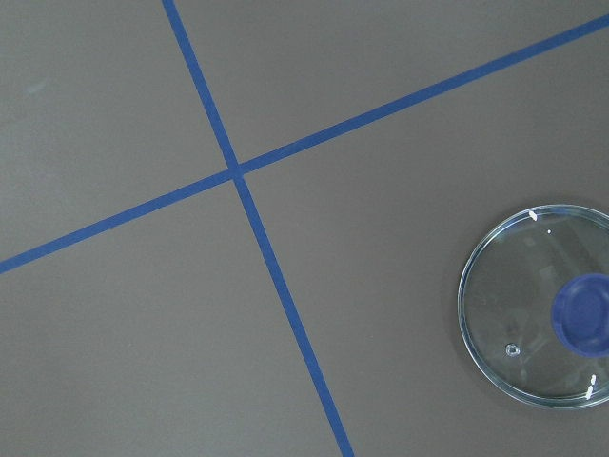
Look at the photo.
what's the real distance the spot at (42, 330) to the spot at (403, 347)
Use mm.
Roughly 328 millimeters in a straight line.
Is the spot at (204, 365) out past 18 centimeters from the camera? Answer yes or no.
yes
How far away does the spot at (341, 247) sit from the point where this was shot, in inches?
15.5 inches, roughly.
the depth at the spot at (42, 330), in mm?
It's about 402 millimeters away.
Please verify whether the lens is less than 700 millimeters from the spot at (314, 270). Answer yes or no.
yes
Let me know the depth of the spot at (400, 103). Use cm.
It's roughly 39.5 centimeters from the lens.
